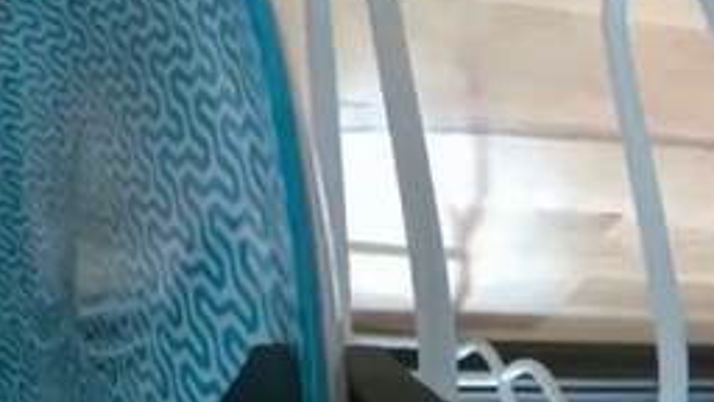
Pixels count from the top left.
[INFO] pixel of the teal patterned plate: <112, 185>
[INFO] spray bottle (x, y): Not in the image
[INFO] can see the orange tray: No
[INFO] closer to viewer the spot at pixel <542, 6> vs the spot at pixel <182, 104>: The spot at pixel <182, 104>
